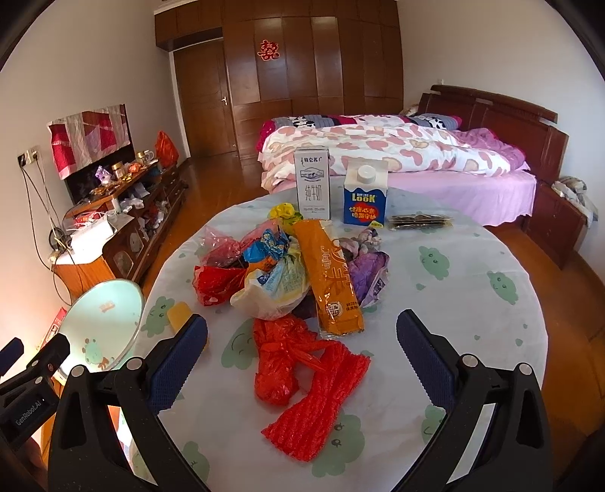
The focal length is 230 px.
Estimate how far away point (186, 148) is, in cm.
346.0
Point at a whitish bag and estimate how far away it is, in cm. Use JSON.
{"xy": [269, 296], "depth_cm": 19.9}
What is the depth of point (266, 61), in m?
2.433
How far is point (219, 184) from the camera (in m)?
2.430
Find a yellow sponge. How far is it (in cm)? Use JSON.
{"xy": [179, 313], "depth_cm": 23.5}
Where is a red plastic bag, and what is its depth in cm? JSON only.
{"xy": [166, 152], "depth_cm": 173.0}
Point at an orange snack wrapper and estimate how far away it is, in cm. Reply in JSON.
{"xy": [339, 311], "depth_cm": 19.5}
